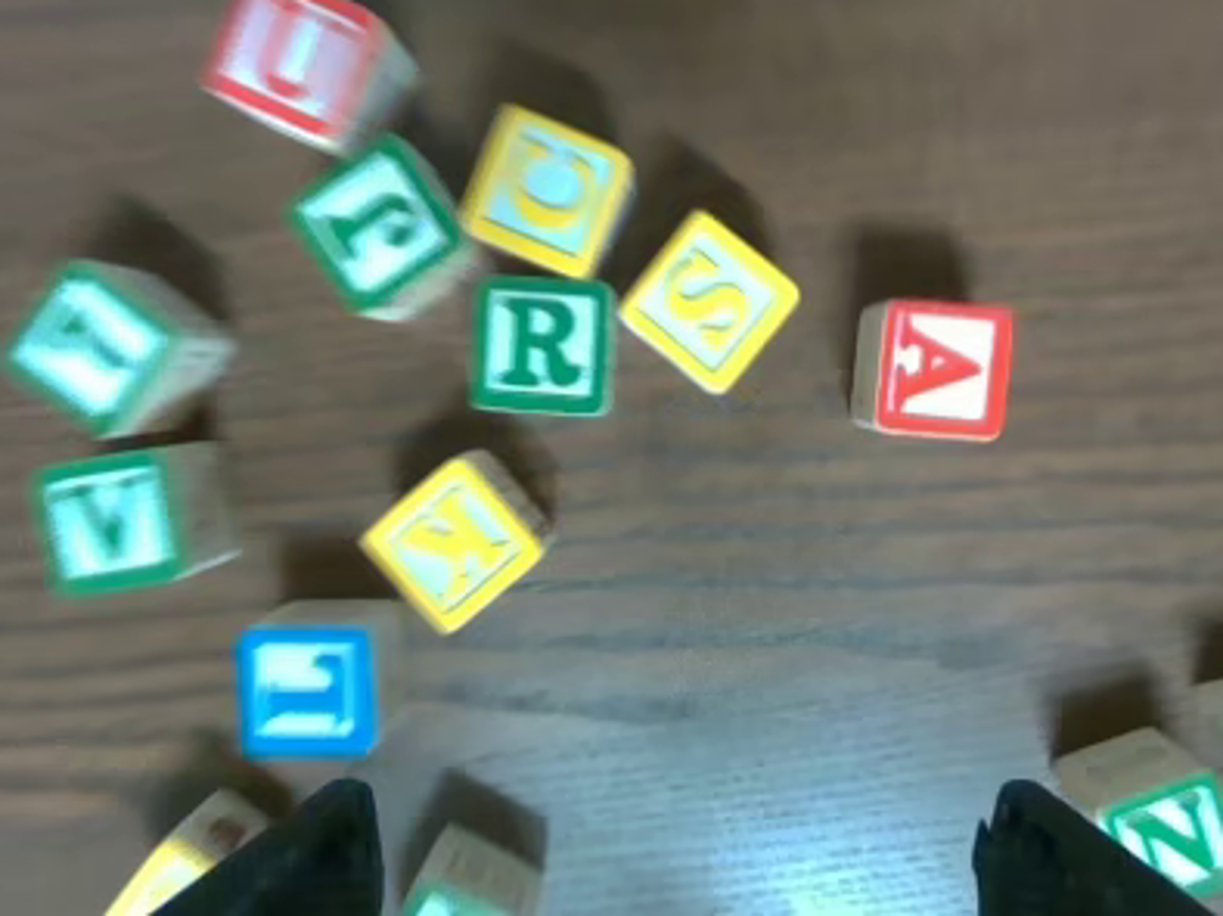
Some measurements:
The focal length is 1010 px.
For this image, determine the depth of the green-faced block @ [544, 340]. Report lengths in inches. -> Around 8.8 inches.
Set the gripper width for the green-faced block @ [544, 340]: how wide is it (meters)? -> Around 0.031 meters.
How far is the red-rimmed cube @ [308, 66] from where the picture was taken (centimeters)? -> Around 21.8 centimeters.
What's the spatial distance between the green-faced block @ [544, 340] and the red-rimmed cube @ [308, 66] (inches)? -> Around 3.1 inches.
